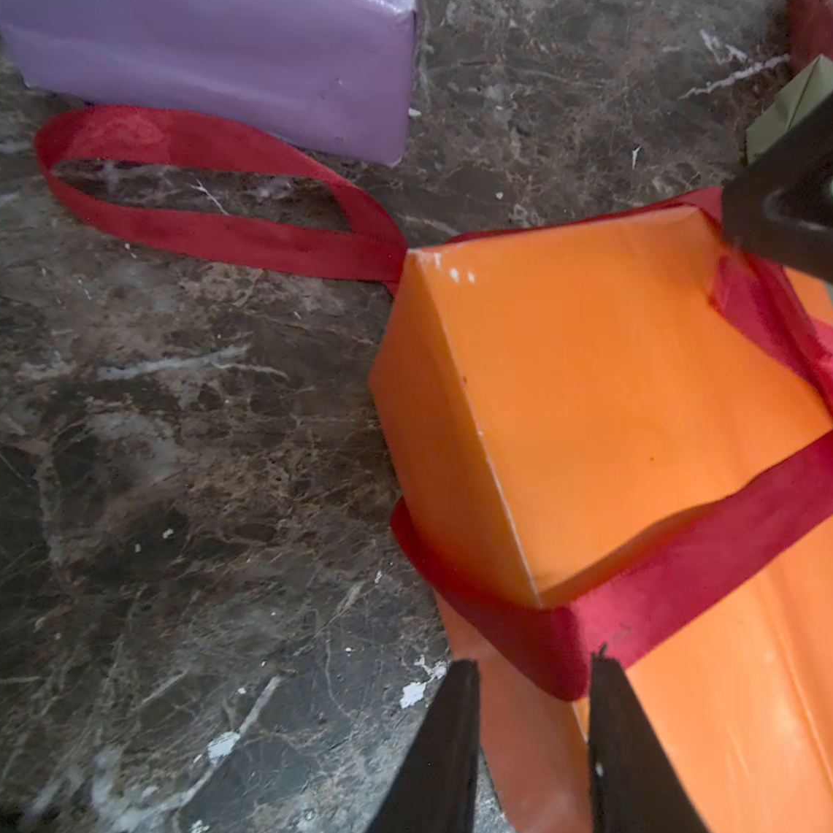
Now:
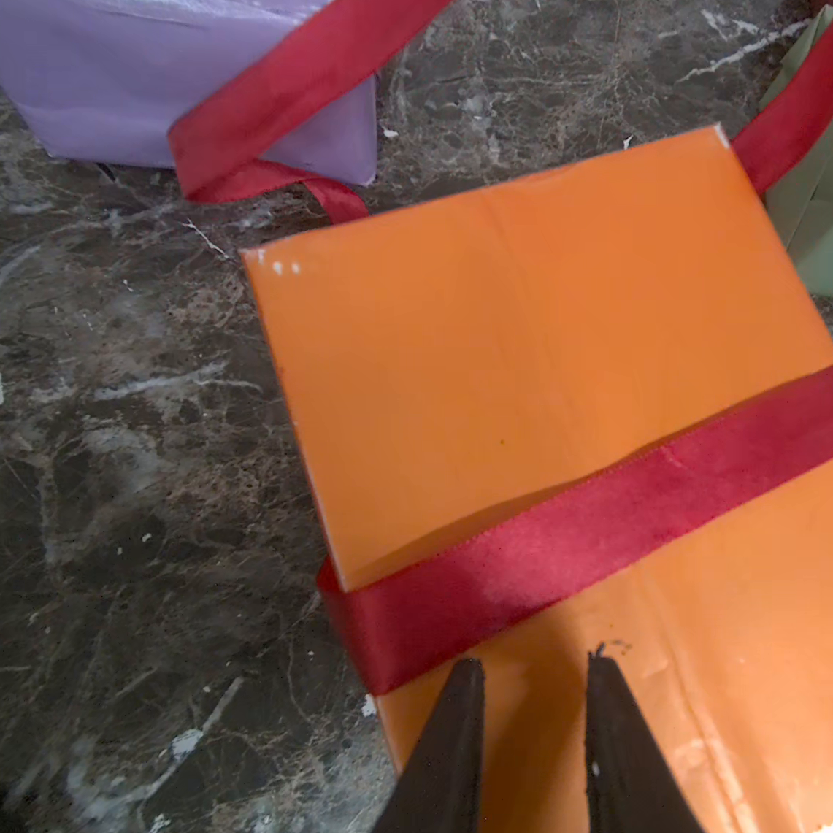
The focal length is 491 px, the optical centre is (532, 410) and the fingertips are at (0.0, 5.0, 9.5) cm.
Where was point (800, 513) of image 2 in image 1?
out of view
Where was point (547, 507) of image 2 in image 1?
[703, 524]
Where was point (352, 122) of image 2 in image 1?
[392, 101]
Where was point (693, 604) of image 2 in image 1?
[790, 607]
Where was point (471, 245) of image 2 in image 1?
[613, 270]
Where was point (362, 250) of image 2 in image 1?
[523, 264]
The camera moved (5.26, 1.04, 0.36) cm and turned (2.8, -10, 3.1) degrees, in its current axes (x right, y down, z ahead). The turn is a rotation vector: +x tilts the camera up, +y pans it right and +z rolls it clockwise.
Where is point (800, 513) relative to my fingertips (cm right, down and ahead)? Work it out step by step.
In image 1: out of view, so can't triangulate
Depth by eye ≈ 12.1 cm
Right of the camera = (x − centre x) × depth ÷ focal length = (800 − 532) × 12.1 ÷ 491 = 6.6 cm
Down from the camera = (y − centre y) × depth ÷ focal length = (513 − 410) × 12.1 ÷ 491 = 2.5 cm
Offset = (right, down, depth) − fingertips = (6.6, 2.5, 12.1) − (0.0, 5.0, 9.5) = (6.6, -2.5, 2.6) cm
Is that point where the fingertips would close? no
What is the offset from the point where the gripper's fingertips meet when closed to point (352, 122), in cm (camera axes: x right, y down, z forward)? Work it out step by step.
In image 1: (392, 101)
Lens distortion: small
Corrected for the turn = (392, 101) rotated by (-2.8, 10, -3.1) degrees = (469, 149)
Parallax in x = 469 − 352 = 117 px
Pixels from centre = 469 − 532 = -63 px
Depth = (focal length × move right − pixels from centre × move ahead) ÷ parallax = (491 × 5.26 − (-63) × 0.36) ÷ 117 = (2582.66 − (-22.68)) ÷ 117 = 2605.34 ÷ 117 = 22.3 cm
Right of the camera ≈ -8.1 cm
Down from the camera ≈ -12.3 cm
Offset = (right, down, depth) − fingertips = (-8.1, -12.3, 22.3) − (0.0, 5.0, 9.5) = (-8.1, -17.3, 12.8) cm
Is that point where the fingertips would close? no
